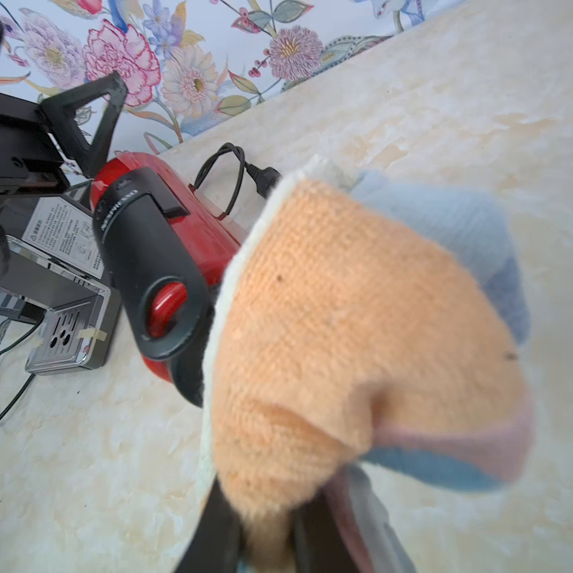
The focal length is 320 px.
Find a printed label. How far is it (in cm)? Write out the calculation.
Position in the image: (66, 238)
Endpoints: (59, 259), (84, 211)
Apparent size = √((84 - 59)² + (259 - 211)²) = 54 px
True size ≈ 7.6 cm
Depth = focal length × true size / apparent size = 320 × 7.6 / 54 = 45.0 cm
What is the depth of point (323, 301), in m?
0.061
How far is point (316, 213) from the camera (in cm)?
6.2
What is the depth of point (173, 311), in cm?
14.3
